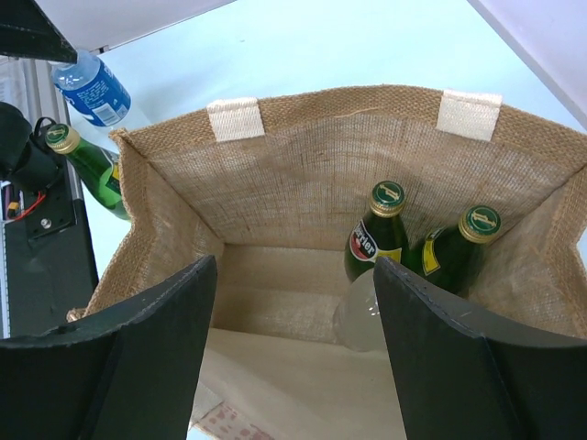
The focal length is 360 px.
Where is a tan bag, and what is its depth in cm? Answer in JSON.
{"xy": [260, 185], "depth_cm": 35.1}
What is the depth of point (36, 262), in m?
0.507
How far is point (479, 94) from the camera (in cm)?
23.0
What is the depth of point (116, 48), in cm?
65.5
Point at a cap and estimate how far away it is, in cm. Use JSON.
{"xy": [388, 196], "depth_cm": 28.5}
